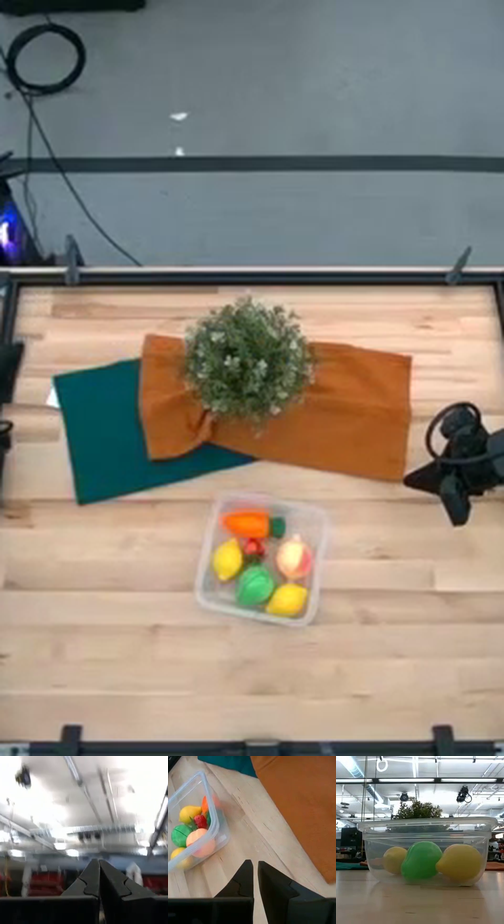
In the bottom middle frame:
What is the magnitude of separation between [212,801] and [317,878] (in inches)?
7.60

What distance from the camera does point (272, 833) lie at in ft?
0.795

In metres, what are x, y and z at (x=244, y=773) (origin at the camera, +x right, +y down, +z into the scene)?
(-0.017, -0.144, 0.328)

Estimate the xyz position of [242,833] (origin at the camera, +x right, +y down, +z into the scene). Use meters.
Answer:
(-0.018, -0.011, 0.273)

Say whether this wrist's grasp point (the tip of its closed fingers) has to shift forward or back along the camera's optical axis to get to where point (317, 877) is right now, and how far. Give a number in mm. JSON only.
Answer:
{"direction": "forward", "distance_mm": 81}

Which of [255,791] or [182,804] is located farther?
[182,804]

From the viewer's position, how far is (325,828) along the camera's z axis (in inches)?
7.96

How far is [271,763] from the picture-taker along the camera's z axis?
0.940ft

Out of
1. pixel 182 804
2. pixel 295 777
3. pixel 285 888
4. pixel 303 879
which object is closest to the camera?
pixel 285 888

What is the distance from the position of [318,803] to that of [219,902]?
21.8 cm

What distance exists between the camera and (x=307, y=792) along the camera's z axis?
232 mm

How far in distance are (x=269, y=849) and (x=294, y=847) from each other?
0.038 m

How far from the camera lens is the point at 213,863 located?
28.3 centimetres

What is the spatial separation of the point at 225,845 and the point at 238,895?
23.0 centimetres

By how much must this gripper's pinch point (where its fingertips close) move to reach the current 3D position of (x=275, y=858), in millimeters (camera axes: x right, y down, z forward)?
(35, 8, 115)

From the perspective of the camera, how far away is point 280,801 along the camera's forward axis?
0.831 ft

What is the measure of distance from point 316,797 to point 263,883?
180mm

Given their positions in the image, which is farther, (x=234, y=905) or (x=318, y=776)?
(x=318, y=776)

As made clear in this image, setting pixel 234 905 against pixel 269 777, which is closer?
pixel 234 905

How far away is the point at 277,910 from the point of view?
6.8 centimetres

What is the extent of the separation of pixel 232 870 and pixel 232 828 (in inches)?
3.15

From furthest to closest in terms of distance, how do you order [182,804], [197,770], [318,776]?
[197,770]
[182,804]
[318,776]

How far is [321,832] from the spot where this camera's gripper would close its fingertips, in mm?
133

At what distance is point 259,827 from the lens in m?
0.259

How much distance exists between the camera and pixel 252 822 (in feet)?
0.889

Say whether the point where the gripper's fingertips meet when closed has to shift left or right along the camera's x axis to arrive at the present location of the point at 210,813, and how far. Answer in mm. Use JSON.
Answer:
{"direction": "left", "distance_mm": 65}

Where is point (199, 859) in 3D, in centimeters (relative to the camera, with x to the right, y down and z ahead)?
(-10.4, 3.9, 28.9)
